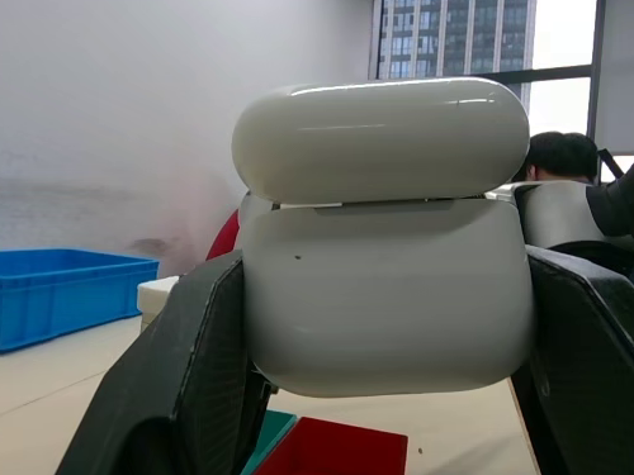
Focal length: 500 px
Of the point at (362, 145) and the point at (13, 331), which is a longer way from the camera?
point at (13, 331)
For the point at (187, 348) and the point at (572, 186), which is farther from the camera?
point at (572, 186)
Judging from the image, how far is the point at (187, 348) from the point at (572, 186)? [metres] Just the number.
0.315
